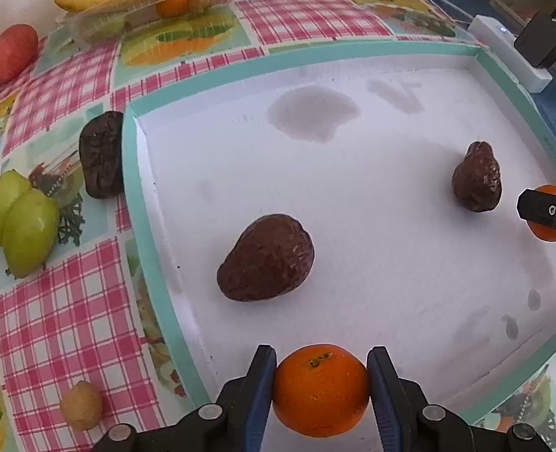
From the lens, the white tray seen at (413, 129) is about 8 inches away.
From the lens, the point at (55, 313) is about 6 inches away.
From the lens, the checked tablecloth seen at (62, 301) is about 6 inches away.
